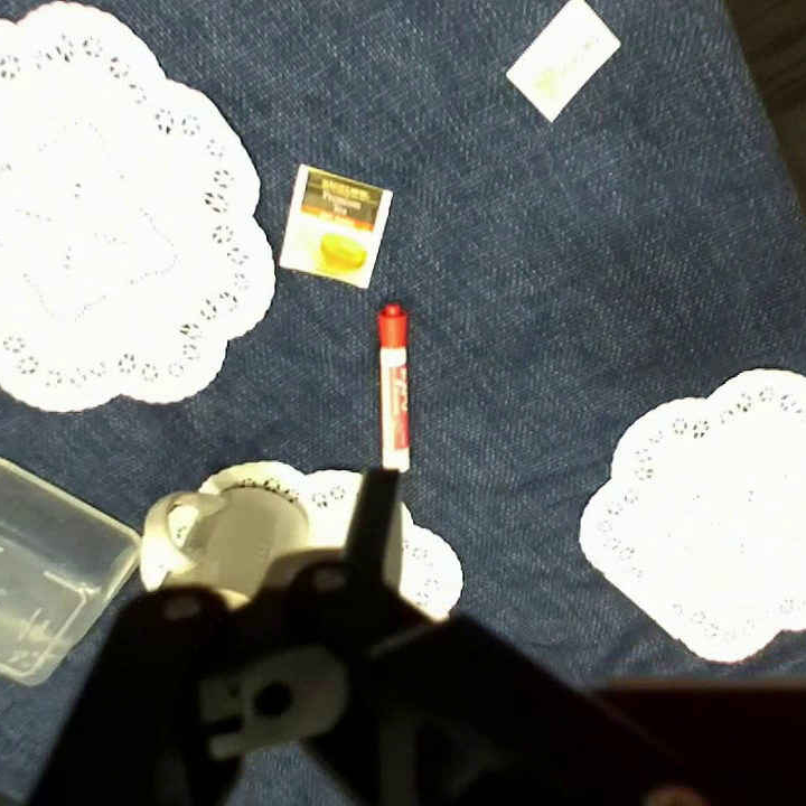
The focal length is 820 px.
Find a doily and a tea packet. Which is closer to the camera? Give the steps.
Doily: pixel (434, 569), depth ~ 63.2 cm
Tea packet: pixel (336, 226), depth ~ 51.0 cm
Comparison: 51.0 < 63.2
Closer: tea packet
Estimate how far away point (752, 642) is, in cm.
68.3
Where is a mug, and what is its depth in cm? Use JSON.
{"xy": [249, 539], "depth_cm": 52.8}
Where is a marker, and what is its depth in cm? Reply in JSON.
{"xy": [394, 391], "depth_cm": 55.1}
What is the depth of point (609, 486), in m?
0.607
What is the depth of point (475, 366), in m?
0.559
